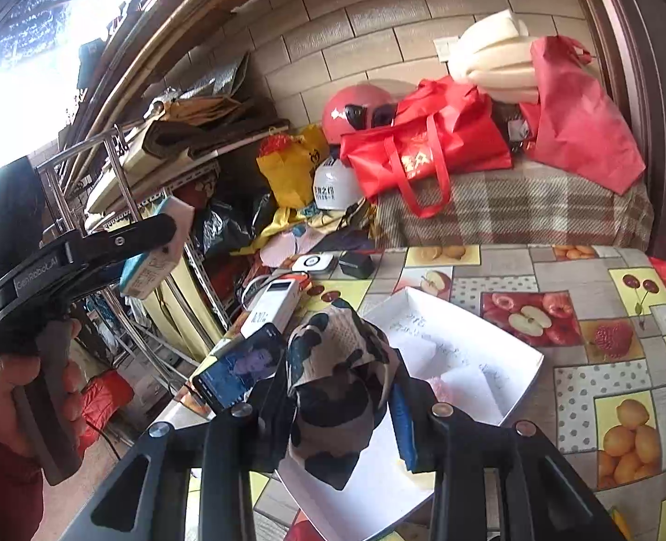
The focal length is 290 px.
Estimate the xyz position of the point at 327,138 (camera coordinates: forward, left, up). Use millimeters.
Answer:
(806, 18, 404)

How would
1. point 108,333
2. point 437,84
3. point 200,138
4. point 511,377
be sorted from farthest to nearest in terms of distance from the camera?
point 108,333 → point 200,138 → point 437,84 → point 511,377

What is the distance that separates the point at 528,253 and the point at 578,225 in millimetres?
169

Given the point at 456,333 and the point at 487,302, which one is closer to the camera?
the point at 456,333

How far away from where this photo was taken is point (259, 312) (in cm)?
51.9

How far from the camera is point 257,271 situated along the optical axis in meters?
1.043

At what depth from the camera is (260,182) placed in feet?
3.579

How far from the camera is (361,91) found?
697mm

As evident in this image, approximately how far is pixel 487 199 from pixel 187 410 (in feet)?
2.422

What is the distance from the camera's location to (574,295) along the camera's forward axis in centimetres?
33.7

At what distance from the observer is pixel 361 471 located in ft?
0.828

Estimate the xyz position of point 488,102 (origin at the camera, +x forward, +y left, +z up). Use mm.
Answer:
(520, -366, 408)

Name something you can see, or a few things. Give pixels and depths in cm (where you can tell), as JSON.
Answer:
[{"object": "translucent roof", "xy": [26, 39]}, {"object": "patterned cloth", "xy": [341, 386], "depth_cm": 9.0}, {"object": "metal shelving rack", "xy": [128, 187], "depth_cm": 71.2}]

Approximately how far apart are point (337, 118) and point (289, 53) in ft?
1.489

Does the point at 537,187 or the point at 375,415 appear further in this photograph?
the point at 537,187

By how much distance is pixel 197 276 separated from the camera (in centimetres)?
109.0

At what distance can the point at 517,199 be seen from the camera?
1.723 feet

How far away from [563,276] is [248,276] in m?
1.008
